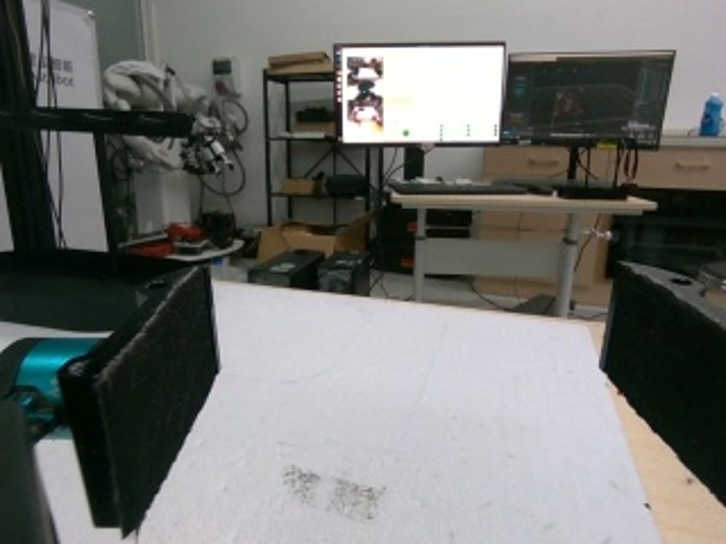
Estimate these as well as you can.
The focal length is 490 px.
From this vantage point, how far off is the surface at <479, 73>, in m? Digits only.
Answer: 1.75
From where the camera sits, does the surface at <100, 168> lie nearer than the surface at <459, 137>? Return a boolean.
Answer: true
How far away from the viewer does the surface at <175, 481> sit, in m? Digits only.
Answer: 0.24
Now find how far the surface at <479, 73> is from the surface at <459, 137>. (Unit: m) Digits only.
Answer: 0.23
